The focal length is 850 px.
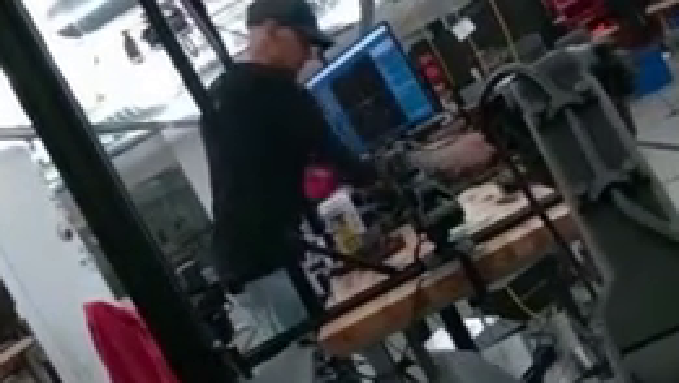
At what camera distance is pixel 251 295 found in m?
2.240

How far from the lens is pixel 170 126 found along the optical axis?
18.136 feet

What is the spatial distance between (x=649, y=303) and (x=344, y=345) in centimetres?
166.1

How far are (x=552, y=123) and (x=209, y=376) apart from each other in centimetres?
38.4

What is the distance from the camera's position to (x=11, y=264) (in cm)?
544.1

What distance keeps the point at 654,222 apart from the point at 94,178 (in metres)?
0.463

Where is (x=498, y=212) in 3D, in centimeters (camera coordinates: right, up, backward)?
(40.6, -5.6, -219.2)

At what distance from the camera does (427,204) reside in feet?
6.367

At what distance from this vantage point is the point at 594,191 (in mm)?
400

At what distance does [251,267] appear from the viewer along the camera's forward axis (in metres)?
2.221

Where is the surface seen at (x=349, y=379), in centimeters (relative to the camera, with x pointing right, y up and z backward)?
(2.4, -47.1, -209.3)

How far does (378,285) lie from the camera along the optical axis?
82.87 inches

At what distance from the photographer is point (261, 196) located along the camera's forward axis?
7.225 feet

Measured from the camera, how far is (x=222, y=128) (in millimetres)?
2195

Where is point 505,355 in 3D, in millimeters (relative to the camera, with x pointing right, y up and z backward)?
(611, -607, -3104)
